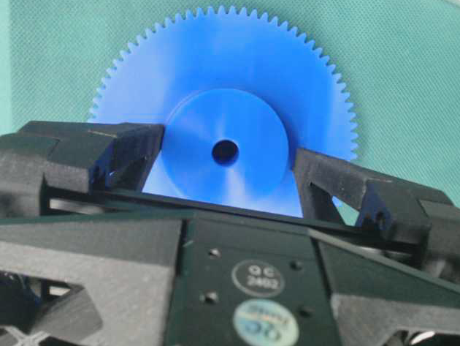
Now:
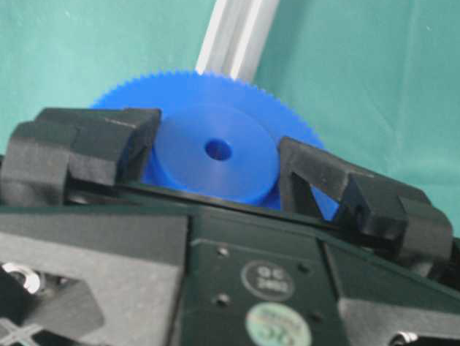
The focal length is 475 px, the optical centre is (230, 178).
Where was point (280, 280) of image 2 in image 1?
moved
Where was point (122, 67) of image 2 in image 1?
out of view
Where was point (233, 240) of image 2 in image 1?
moved
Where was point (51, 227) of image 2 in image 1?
moved
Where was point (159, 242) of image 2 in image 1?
moved
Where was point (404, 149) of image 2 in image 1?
out of view
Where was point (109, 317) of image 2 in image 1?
moved
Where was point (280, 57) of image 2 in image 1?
out of view
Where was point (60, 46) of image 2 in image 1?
out of view
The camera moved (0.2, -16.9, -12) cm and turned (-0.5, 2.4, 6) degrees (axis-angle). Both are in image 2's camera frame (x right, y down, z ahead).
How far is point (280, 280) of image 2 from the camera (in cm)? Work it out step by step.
In image 1: it moved, so can't triangulate
Depth by eye ~ 8.7 cm
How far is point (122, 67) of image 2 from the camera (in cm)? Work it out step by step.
In image 1: out of view, so can't triangulate
Depth by eye ~ 28.1 cm
